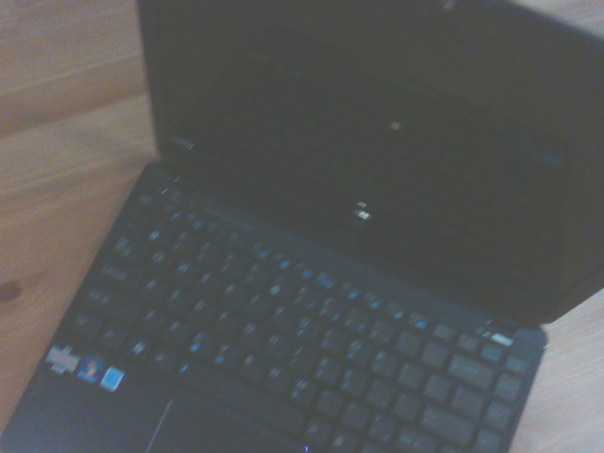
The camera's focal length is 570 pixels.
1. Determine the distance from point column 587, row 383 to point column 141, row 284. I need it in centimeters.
30.0 centimetres
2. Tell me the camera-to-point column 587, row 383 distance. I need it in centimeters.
37.8 centimetres
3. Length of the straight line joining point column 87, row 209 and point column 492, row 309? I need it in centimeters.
28.5 centimetres
